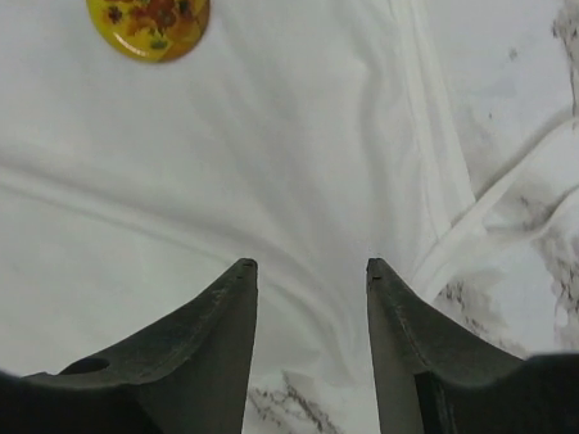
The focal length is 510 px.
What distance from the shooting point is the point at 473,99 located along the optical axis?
0.699 feet

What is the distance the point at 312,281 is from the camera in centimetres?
23.4

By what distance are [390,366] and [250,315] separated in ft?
0.184

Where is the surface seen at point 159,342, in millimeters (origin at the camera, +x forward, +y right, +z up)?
(89, -22, -22)

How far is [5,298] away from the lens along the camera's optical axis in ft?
0.738

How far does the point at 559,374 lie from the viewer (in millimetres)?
32

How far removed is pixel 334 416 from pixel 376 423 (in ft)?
0.077

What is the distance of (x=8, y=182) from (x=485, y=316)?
22.4 cm

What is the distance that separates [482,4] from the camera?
20.1 centimetres

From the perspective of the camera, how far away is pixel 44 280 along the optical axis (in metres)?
0.224

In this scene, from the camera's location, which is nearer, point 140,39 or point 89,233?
point 140,39

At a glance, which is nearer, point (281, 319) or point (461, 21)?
point (461, 21)

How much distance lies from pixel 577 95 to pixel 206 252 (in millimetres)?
181

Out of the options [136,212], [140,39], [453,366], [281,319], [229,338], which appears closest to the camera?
[453,366]

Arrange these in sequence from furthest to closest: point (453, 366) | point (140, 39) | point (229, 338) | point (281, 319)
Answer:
point (281, 319), point (140, 39), point (229, 338), point (453, 366)

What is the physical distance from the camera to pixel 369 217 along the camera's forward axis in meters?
0.226

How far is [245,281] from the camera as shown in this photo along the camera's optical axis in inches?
5.09

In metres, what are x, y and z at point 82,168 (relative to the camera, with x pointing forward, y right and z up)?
(0.210, -0.083, 0.020)

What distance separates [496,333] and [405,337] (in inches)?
7.42

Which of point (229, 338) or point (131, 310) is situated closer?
point (229, 338)

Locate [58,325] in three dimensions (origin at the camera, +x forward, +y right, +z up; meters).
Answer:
(0.231, -0.101, -0.048)

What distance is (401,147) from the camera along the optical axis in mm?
217

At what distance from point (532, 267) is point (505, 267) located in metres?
0.015
